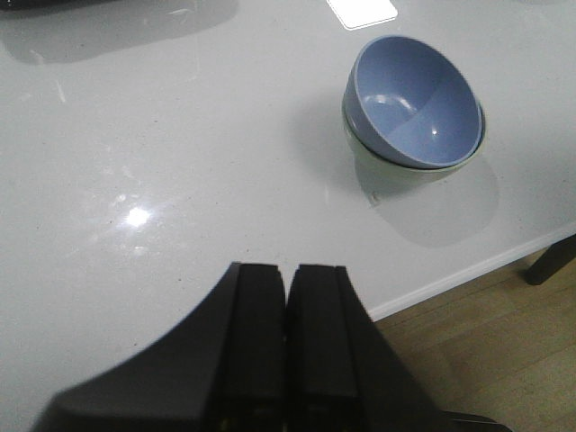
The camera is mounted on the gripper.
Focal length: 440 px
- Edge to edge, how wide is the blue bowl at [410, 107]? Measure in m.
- 0.135m
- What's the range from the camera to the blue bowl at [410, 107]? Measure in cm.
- 45.2cm
